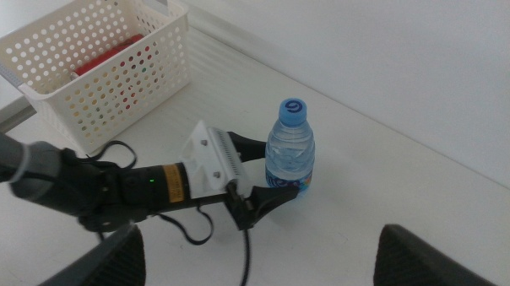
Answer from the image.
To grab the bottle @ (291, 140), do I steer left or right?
Measured against the claw, the bottle @ (291, 140) lies right.
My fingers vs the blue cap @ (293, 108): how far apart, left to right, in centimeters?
In the left-right direction, the blue cap @ (293, 108) is displaced from the claw by 5 cm right.
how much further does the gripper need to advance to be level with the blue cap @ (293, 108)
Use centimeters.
For the fingertips to be even with the blue cap @ (293, 108), the arm must advance 32 cm.
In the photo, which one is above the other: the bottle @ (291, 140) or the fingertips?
The bottle @ (291, 140) appears above the fingertips in the photo.
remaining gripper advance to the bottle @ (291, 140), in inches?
The forward offset of the bottle @ (291, 140) from the gripper's fingertips along the approach axis is 13 in.
